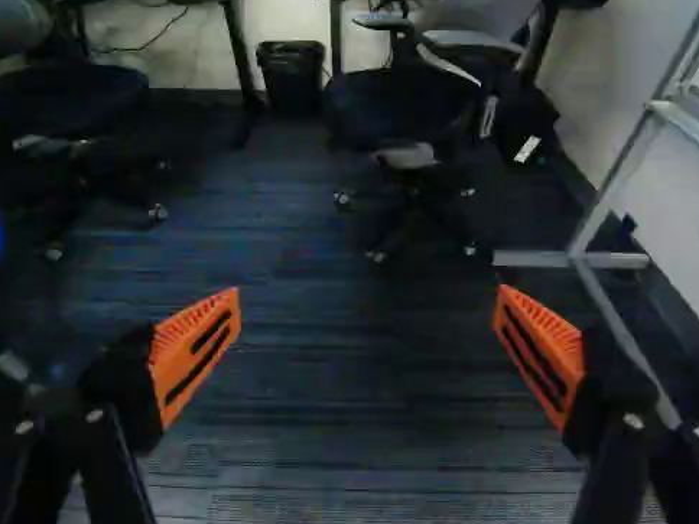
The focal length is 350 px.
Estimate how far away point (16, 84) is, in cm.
118.0
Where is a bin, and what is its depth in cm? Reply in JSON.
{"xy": [292, 72], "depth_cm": 194.4}
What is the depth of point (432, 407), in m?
0.92
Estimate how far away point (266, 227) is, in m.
1.43
